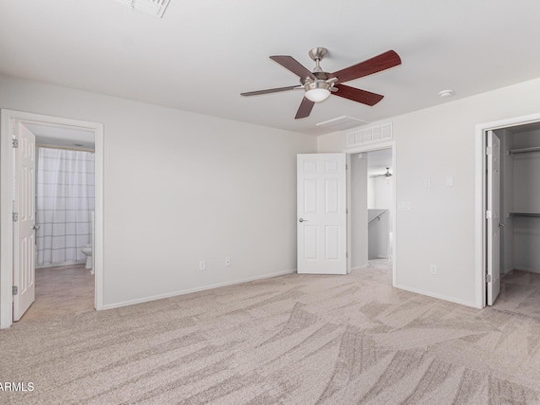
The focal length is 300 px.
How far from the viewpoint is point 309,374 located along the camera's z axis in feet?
6.87

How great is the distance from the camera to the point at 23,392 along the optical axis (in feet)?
6.31

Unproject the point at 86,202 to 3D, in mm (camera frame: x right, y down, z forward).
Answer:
(-3646, 1, 6002)

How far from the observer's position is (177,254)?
3889mm

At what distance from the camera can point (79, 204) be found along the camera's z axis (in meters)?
5.92

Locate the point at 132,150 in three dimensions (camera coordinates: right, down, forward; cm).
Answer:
(-163, -62, 357)

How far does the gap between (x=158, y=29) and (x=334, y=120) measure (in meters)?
2.78

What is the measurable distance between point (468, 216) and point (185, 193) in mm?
3438

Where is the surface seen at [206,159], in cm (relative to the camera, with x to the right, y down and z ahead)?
(-87, -59, 414)

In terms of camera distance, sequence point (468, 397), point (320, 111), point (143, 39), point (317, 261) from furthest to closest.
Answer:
1. point (317, 261)
2. point (320, 111)
3. point (143, 39)
4. point (468, 397)

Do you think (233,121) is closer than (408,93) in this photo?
No

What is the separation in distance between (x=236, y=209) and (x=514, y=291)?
3872mm

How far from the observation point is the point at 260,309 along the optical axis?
334 cm

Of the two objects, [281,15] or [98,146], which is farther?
[98,146]

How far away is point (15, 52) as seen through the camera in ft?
8.01

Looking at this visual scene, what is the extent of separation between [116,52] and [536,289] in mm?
5571

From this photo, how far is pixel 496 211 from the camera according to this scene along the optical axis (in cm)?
362

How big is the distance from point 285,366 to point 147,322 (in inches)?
60.8

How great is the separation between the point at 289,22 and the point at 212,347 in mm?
2521

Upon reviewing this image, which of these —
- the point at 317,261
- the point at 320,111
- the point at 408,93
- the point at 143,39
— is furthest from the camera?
the point at 317,261

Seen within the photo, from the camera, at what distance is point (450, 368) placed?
7.05 ft

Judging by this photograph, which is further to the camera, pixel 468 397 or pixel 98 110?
pixel 98 110

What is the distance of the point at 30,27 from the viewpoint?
6.89 feet
